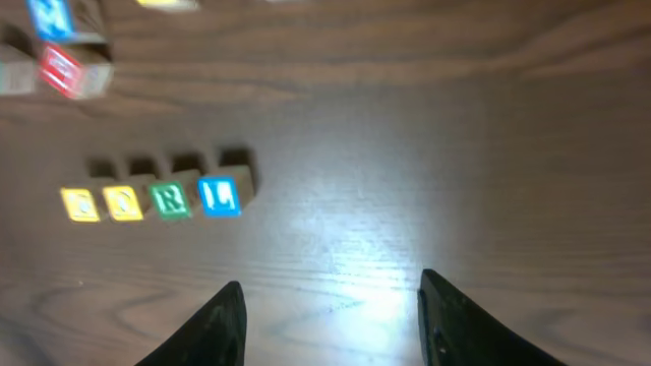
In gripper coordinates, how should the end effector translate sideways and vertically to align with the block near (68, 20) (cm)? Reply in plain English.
You'd move 17.8 cm to the left and 7.9 cm up.
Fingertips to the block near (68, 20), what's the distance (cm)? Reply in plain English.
Roughly 26.6 cm.
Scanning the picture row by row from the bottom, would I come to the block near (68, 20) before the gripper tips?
No.
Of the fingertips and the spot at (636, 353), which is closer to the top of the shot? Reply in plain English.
The fingertips are closer to the top edge than the spot at (636, 353).
